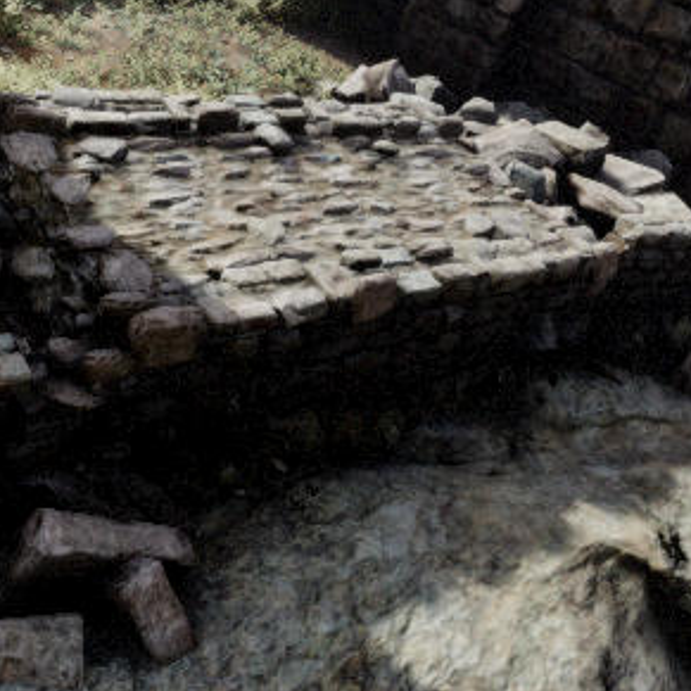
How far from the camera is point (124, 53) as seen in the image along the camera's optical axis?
6703 mm

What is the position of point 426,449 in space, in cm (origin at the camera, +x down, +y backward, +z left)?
(61, -462, -48)

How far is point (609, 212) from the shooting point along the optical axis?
620 centimetres

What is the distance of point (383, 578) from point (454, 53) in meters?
7.04

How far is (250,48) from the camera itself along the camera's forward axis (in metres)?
8.11

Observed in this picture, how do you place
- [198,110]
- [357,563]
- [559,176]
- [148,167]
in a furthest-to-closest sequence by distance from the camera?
[559,176], [198,110], [148,167], [357,563]

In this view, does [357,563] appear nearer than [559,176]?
Yes

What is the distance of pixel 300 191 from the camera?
4587 millimetres

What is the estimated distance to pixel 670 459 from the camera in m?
5.15

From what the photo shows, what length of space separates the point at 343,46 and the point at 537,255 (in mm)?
5608

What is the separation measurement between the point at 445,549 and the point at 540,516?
2.23 ft

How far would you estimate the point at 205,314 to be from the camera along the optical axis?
323 cm

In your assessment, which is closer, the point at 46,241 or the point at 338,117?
the point at 46,241

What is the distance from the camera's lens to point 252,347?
351cm

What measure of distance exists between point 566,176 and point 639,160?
1364mm

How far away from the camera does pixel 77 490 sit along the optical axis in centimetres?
319

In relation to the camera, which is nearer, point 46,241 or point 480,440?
point 46,241

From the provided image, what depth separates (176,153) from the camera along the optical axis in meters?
4.34

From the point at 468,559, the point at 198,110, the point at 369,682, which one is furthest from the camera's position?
the point at 198,110

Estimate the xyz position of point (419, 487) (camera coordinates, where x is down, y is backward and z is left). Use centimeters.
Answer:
(75, -416, -39)

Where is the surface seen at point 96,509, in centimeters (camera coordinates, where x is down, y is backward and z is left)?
(67, -320, 105)

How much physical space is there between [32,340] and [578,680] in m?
2.84

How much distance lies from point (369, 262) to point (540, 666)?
210 cm
